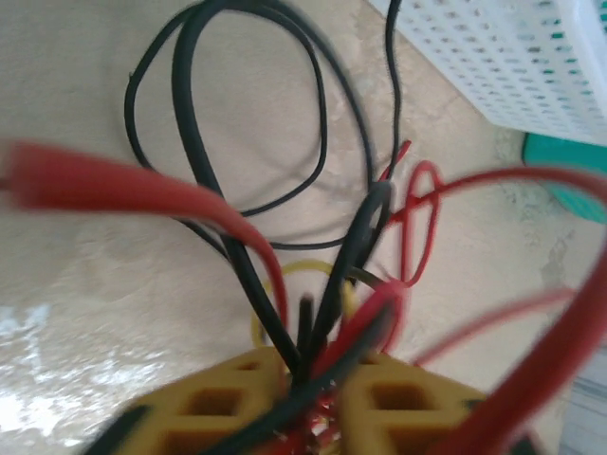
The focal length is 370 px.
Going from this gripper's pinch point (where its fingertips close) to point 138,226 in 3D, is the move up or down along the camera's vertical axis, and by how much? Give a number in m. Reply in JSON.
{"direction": "up", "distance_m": 0.034}

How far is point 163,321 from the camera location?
15.3 cm

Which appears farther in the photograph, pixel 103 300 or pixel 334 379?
pixel 103 300

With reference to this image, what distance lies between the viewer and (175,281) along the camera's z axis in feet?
0.509

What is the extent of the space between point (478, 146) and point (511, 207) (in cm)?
9.4

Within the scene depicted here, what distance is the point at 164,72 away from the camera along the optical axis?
5.61 inches

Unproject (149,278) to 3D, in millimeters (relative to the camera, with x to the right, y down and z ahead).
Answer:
(-60, 21, 148)

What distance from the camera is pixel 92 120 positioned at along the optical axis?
129 mm

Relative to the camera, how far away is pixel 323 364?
75 mm

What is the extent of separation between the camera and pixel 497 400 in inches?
1.85

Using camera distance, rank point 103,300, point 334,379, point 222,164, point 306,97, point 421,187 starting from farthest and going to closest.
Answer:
point 421,187
point 306,97
point 222,164
point 103,300
point 334,379

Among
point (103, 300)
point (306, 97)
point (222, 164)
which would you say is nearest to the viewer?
point (103, 300)

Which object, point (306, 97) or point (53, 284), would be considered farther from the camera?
point (306, 97)

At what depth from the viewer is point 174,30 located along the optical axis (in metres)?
0.143

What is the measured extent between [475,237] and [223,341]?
0.243 metres

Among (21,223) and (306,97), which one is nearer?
(21,223)

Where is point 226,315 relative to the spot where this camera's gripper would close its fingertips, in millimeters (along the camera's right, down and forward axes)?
(-35, 8, 78)

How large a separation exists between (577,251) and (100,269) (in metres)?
0.604

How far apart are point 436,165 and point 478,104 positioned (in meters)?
0.058

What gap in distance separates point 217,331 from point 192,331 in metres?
0.013

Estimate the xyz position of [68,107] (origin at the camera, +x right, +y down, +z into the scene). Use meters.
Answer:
(-0.078, -0.040, 0.124)

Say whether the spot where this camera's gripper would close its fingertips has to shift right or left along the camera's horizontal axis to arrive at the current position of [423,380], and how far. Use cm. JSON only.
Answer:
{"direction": "right", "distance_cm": 2.3}

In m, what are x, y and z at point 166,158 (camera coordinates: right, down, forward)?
(-0.053, -0.026, 0.147)

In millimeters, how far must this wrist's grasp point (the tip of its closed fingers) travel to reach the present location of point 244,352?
95

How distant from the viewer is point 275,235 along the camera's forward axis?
185 millimetres

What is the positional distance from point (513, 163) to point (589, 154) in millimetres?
60

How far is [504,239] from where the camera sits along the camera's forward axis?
1.169ft
